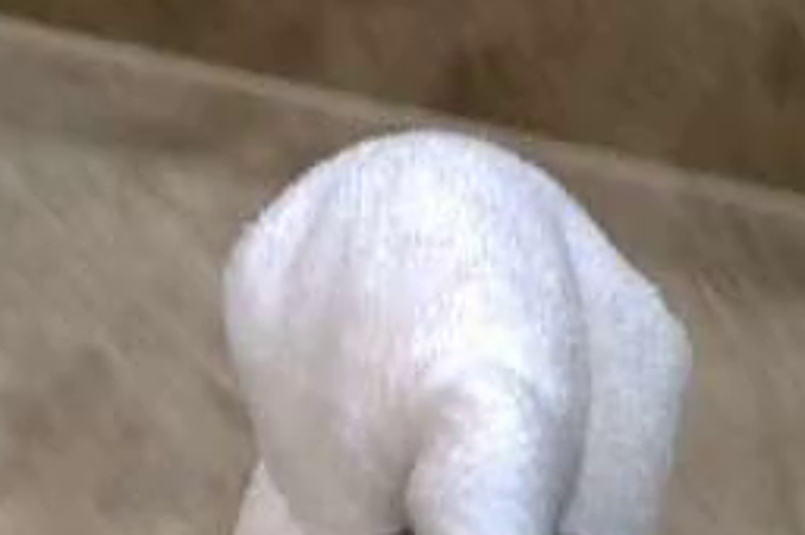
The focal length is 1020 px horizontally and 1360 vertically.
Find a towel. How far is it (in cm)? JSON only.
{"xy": [460, 366], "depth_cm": 19.9}
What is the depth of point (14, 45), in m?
0.418
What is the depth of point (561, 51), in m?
0.396
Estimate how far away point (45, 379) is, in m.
0.336
